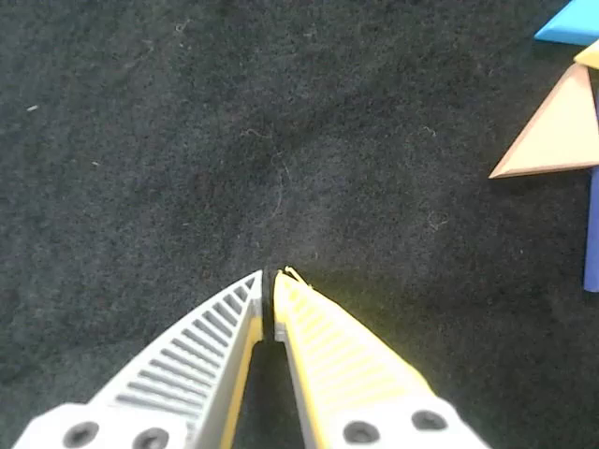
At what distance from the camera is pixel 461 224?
5.10 inches

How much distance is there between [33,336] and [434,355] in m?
0.119

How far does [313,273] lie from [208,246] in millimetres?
33

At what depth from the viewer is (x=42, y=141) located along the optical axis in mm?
131

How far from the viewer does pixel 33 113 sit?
133 millimetres

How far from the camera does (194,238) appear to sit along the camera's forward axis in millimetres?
129

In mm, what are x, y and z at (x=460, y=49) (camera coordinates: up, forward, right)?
(55, 139, 55)

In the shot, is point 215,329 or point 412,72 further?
point 412,72

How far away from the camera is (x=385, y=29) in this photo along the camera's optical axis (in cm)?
13.9

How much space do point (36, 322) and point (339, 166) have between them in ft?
0.335

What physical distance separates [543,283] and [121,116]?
0.138m

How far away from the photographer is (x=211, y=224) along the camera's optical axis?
12.9 centimetres

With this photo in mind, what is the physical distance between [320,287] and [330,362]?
0.123ft

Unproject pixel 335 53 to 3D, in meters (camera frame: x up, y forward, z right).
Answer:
(0.053, 0.138, 0.015)

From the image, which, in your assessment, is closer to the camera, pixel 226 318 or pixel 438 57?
pixel 226 318

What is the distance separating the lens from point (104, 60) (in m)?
0.135

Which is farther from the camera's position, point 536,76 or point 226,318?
point 536,76

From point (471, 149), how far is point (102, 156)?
11.3cm

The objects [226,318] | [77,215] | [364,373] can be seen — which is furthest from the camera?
[77,215]

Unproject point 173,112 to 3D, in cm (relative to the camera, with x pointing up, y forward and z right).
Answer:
(3.3, 13.2, -3.6)

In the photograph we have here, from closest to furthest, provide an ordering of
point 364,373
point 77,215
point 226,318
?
point 364,373
point 226,318
point 77,215

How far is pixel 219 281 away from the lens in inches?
5.03

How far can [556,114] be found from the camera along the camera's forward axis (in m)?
0.131
